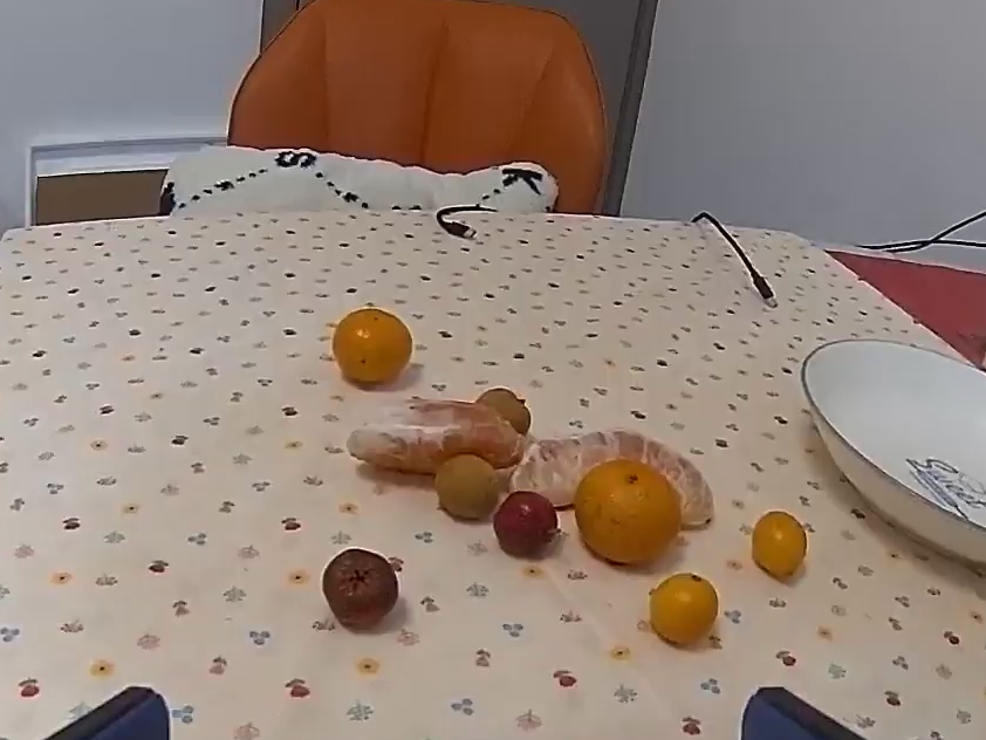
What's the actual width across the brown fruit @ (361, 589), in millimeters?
~26 mm
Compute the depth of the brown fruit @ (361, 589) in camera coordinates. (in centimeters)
~28.8 cm
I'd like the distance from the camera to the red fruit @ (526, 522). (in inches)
~13.1 in
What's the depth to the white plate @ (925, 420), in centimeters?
~46.4 cm
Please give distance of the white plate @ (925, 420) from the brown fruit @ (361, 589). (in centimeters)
~36.3 cm
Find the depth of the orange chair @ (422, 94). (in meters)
~1.045 m
